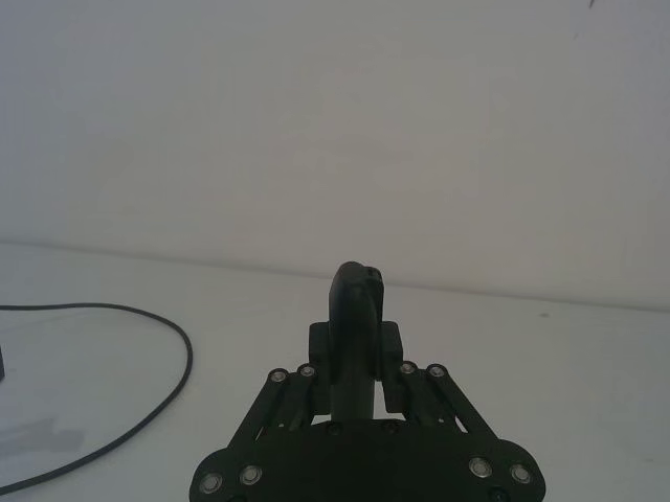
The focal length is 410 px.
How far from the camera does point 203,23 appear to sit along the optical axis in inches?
15.99

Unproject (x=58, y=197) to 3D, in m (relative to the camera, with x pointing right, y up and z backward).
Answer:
(-0.357, 0.069, -0.521)

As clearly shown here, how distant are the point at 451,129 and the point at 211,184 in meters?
0.280

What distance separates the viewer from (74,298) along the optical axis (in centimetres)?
44.9

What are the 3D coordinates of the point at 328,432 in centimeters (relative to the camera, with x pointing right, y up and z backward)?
(-0.2, -4.9, -11.1)

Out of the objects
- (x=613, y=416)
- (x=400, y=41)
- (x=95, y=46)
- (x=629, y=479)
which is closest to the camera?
(x=629, y=479)

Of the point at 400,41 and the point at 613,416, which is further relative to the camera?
the point at 400,41

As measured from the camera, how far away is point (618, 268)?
0.477 meters

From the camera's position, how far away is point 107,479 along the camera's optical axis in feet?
0.895

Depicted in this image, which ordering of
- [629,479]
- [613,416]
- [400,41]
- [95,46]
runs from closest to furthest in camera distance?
1. [629,479]
2. [613,416]
3. [400,41]
4. [95,46]

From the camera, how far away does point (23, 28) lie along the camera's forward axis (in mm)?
429

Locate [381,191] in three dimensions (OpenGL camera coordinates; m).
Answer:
(0.051, 0.067, -0.469)

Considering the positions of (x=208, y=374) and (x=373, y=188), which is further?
(x=373, y=188)

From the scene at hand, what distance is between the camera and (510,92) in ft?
1.323

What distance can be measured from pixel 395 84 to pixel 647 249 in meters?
0.341

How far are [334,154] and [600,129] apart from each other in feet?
0.892

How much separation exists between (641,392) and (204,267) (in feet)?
1.548

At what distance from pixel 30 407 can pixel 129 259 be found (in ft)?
0.750

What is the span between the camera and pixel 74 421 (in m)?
0.312

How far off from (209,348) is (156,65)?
301 millimetres

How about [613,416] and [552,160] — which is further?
[552,160]

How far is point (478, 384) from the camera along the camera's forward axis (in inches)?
14.03

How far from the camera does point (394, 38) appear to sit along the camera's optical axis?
1.285 feet
